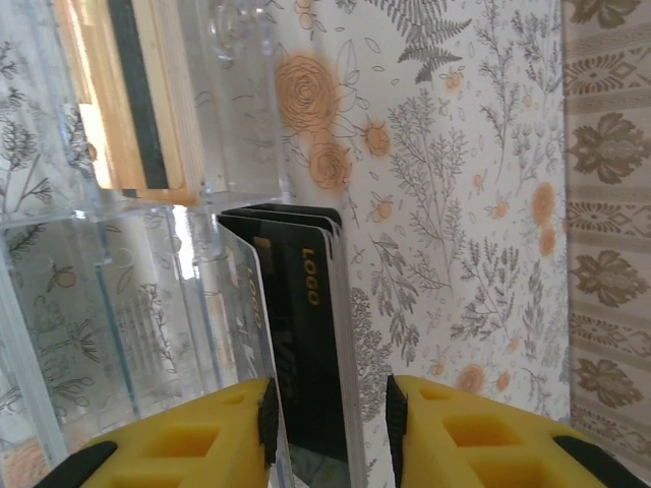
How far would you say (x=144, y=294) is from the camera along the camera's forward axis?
188 mm

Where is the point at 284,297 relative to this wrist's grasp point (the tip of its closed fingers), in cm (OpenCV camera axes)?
(-1.4, -2.0, 2.0)

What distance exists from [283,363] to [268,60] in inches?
6.07

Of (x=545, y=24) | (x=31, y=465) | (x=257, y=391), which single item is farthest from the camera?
(x=545, y=24)

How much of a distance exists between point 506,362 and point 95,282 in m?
0.36

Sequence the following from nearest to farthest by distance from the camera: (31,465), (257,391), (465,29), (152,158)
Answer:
(257,391) < (152,158) < (31,465) < (465,29)

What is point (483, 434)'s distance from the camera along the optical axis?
7.1 cm

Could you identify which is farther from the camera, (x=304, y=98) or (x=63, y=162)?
(x=304, y=98)

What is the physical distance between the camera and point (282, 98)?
0.21 meters

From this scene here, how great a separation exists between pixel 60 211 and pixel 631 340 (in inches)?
20.90

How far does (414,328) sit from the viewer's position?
0.980ft

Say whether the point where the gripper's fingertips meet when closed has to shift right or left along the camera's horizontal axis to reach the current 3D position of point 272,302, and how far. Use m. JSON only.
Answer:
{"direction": "left", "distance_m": 0.018}

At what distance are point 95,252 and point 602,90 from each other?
0.43 meters

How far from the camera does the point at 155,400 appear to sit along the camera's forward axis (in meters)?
0.20

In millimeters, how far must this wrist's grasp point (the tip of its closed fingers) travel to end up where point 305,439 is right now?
42

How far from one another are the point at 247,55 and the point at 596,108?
0.35m

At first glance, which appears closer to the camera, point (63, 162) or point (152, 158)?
point (152, 158)

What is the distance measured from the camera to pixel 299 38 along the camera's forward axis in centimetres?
21.0

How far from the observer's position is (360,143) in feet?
0.80

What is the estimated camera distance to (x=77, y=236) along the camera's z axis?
0.17 meters

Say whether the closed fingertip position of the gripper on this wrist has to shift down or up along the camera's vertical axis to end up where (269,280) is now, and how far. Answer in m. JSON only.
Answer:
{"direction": "up", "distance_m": 0.025}

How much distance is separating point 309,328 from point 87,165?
0.413ft

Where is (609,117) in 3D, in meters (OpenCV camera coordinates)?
(0.264, -0.119, 0.369)

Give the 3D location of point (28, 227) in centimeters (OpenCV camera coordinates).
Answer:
(-12.1, -0.7, 15.8)

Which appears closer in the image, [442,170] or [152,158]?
[152,158]

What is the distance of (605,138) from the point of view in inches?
14.87

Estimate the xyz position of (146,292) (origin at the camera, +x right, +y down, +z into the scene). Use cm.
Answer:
(-8.6, 2.3, 18.8)
